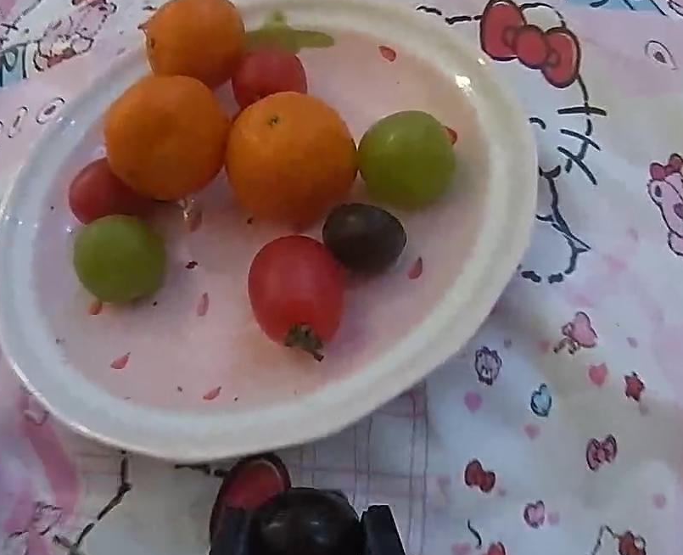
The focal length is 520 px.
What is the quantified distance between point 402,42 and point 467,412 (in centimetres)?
14.5

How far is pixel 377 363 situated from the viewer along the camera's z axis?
137 millimetres

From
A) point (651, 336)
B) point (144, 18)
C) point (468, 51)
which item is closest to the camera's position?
point (651, 336)

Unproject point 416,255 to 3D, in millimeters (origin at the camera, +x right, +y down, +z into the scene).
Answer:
(24, -7, 167)

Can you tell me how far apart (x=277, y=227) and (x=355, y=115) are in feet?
0.182

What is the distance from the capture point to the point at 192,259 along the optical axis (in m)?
0.186

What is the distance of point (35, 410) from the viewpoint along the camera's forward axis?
159 millimetres

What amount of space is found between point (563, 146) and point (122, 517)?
0.193 m

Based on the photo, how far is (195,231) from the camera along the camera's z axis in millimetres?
191

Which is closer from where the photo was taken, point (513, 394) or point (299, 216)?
point (513, 394)

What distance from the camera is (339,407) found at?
0.127 meters

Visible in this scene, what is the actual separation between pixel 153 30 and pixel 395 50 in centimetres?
9.6

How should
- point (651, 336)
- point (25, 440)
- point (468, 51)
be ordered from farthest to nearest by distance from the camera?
point (468, 51) → point (25, 440) → point (651, 336)

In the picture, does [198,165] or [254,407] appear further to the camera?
[198,165]

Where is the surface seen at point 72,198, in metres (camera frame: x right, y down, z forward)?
(-0.102, -0.035, 0.183)

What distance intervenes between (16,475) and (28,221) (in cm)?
10.1

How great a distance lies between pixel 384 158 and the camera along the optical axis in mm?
165

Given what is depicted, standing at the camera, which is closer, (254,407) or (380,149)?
(254,407)

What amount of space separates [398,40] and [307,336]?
13.0 centimetres

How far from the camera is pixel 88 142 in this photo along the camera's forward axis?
0.685 feet

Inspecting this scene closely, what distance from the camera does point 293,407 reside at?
0.439 ft

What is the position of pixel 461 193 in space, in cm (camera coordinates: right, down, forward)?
(3.9, -2.8, 16.8)

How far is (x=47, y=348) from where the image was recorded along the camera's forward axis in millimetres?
157
